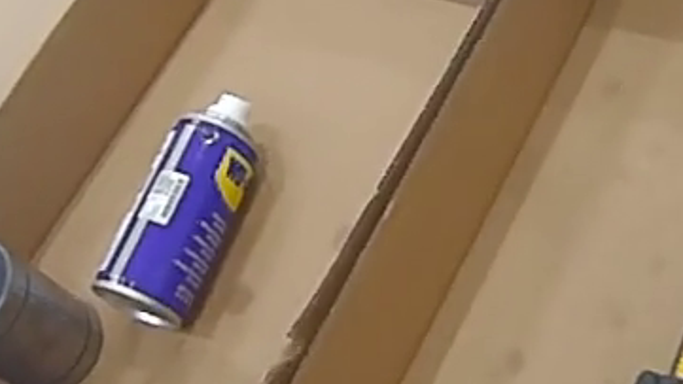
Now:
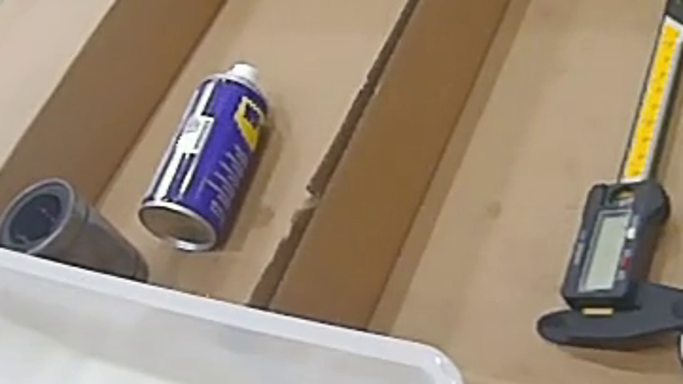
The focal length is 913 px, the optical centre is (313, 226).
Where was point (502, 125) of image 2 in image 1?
[538, 239]
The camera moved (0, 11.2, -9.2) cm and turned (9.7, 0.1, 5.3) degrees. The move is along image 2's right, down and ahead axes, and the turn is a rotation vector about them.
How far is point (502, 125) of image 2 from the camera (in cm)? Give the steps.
Same point in image 1: (538, 239)
Lens distortion: small
Corrected for the turn = (538, 239) rotated by (-9.7, -0.1, -5.3) degrees = (547, 374)
Disparity in y = 374 - 125 = 249 px
Pixels from centre = 374 - 226 = 148 px
Depth = (focal length * move down - pixels from centre * move ahead) / disparity = (913 * 11.2 - 148 * (-9.2)) / 249 = (10225.6 - (-1361.6)) / 249 = 11587.2 / 249 = 46.5 cm
